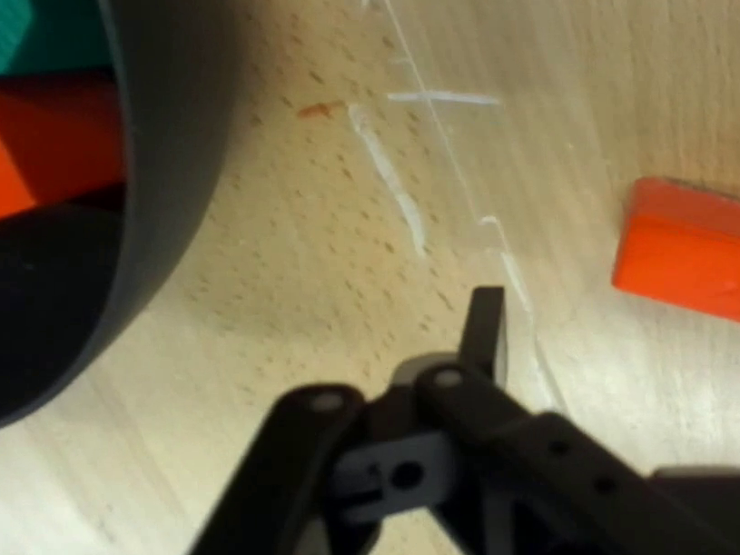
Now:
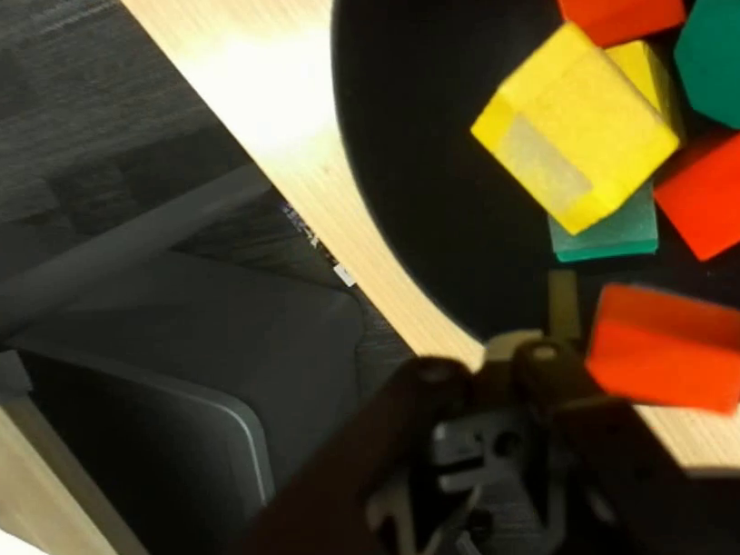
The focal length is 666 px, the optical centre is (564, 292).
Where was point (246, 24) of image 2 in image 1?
out of view
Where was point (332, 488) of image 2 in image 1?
on the gripper
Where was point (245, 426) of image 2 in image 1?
out of view
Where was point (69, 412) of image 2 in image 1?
out of view
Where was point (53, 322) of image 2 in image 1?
out of view
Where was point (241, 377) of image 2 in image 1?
out of view
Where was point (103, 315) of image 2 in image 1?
out of view
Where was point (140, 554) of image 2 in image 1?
out of view
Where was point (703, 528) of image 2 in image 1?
on the gripper
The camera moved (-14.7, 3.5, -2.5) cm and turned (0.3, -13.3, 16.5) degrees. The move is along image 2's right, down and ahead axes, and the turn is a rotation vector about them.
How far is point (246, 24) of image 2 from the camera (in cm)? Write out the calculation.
Same point in image 1: out of view, so can't triangulate
Depth ≈ 24.6 cm
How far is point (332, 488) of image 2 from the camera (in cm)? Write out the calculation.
Same point in image 1: it moves with the camera, so can't triangulate
Depth ≈ 8.9 cm
